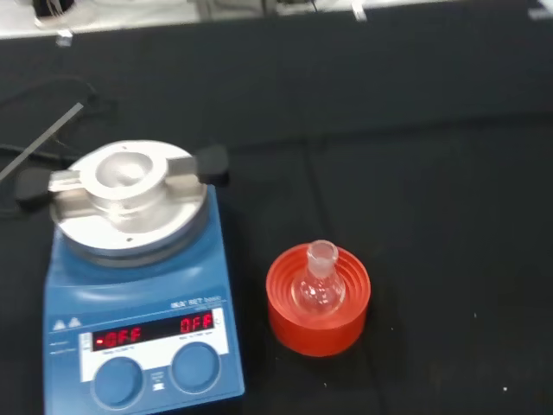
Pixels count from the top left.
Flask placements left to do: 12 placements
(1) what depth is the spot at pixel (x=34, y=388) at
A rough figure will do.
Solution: about 47 cm
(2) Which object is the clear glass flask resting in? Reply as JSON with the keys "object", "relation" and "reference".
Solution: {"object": "clear glass flask", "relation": "in", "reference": "red round holder"}
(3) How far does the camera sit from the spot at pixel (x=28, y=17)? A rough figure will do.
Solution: about 228 cm
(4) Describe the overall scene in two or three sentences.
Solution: The photo looks down at a black work surface holding laboratory equipment. A blue device with two knobs, a red digital display and a metal fixture on top stands on the left. To its right is a piece of clear glassware with a red round holder.
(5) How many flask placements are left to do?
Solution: There are 12 placements left to do.
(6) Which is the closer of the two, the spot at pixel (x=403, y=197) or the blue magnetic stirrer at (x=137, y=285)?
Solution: the blue magnetic stirrer at (x=137, y=285)
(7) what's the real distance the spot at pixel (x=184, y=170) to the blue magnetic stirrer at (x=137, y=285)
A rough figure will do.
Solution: about 11 cm
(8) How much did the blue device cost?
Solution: Can't tell from the photo.
